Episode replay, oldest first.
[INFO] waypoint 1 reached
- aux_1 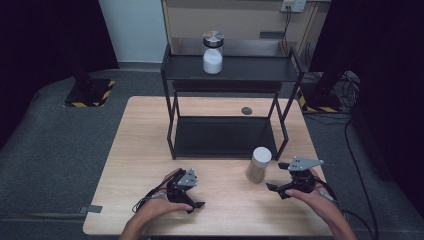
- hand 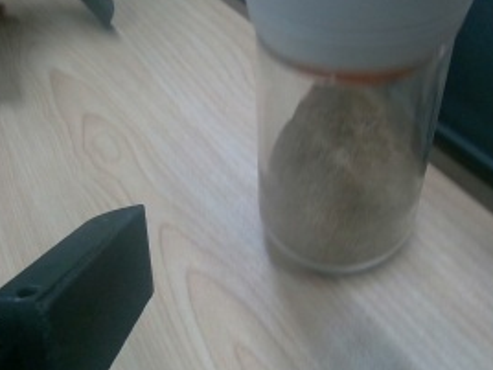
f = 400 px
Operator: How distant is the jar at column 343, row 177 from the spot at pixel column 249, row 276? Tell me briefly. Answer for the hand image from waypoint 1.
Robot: Around 5.9 centimetres.
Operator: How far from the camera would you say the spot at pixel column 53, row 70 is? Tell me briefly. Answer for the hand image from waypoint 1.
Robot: Its depth is about 25.6 centimetres.
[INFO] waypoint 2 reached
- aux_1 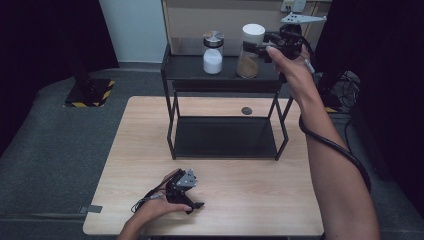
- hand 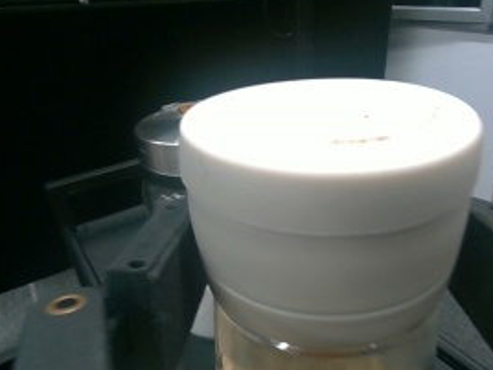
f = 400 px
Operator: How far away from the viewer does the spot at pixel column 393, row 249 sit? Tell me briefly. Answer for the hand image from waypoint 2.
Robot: Approximately 6.4 centimetres.
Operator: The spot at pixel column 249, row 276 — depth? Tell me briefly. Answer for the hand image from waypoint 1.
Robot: Close to 16.1 centimetres.
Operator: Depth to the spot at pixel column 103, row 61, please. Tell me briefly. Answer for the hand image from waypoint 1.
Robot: Maybe 25.6 centimetres.
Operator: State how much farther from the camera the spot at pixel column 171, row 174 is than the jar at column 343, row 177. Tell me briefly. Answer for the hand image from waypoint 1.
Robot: Depth difference is 6.9 centimetres.
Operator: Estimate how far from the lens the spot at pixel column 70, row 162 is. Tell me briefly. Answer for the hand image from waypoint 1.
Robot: Looks like 21.0 centimetres.
